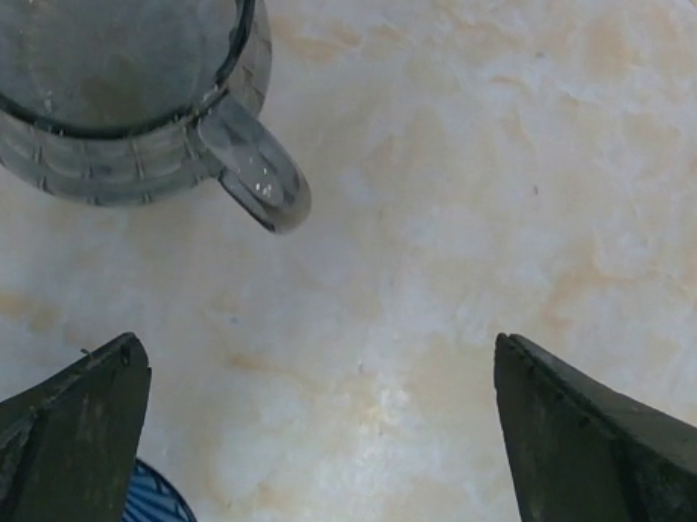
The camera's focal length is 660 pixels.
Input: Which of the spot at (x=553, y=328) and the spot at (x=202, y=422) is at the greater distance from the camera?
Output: The spot at (x=553, y=328).
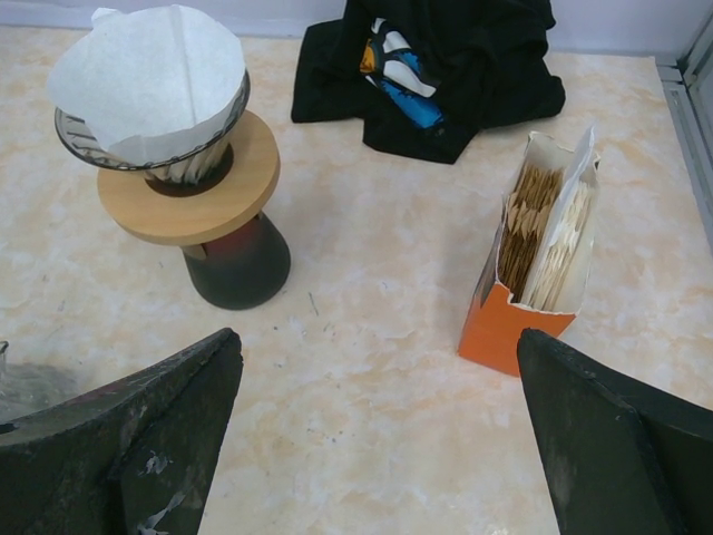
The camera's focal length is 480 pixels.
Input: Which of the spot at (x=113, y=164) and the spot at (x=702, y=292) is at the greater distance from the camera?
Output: The spot at (x=702, y=292).
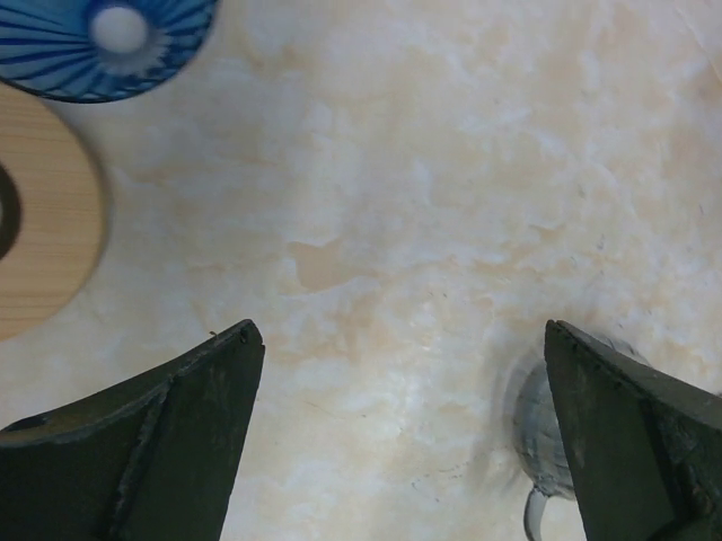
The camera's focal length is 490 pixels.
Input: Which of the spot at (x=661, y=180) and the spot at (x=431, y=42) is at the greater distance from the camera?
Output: The spot at (x=661, y=180).
